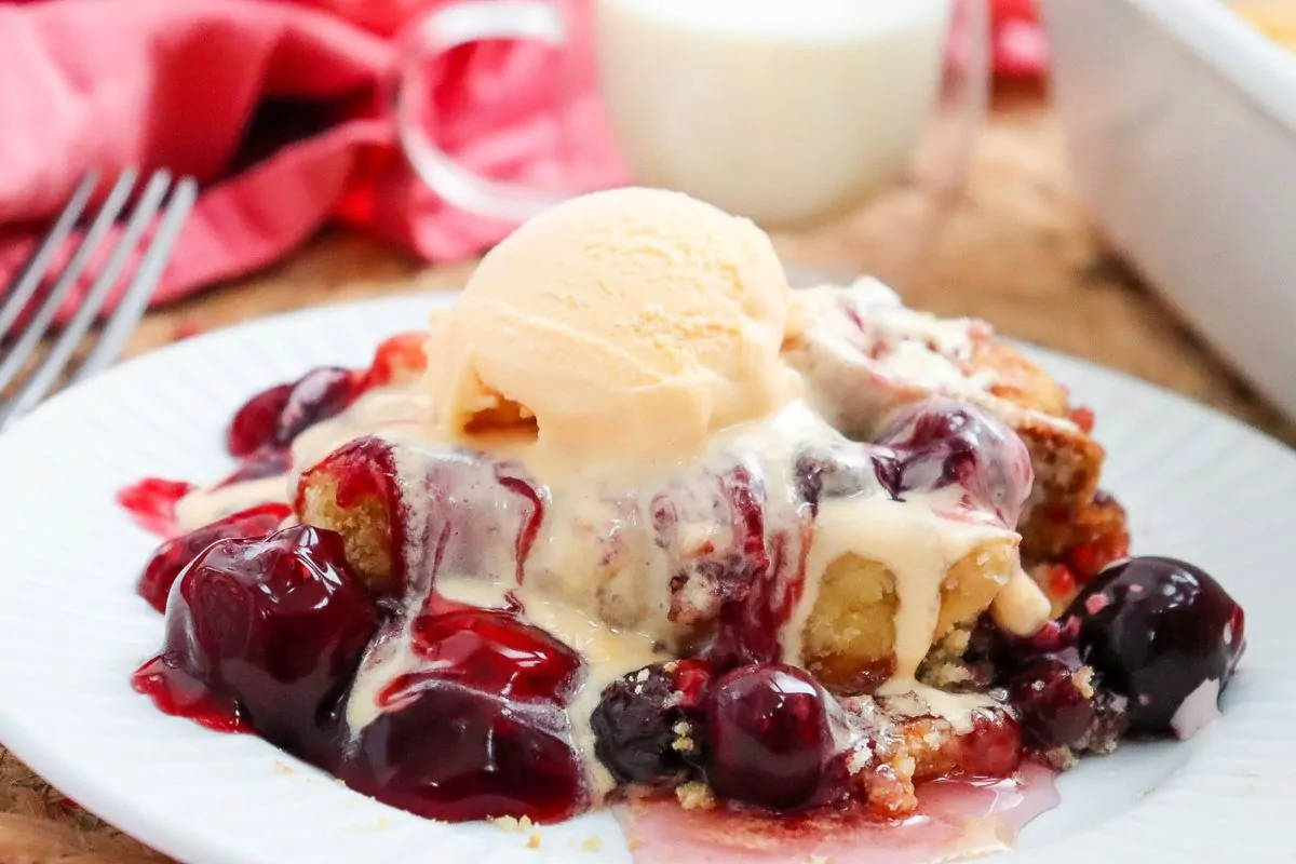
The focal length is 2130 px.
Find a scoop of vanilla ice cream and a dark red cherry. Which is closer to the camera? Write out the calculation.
Scoop of vanilla ice cream: pixel (617, 328), depth ~ 25.7 cm
Dark red cherry: pixel (467, 754), depth ~ 23.1 cm
Compare the depths: 23.1 < 25.7
Closer to the camera: dark red cherry
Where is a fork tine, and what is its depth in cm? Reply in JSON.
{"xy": [143, 281], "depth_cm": 33.9}
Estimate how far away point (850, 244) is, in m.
0.41
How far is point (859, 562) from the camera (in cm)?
25.1
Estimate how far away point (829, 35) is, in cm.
37.3
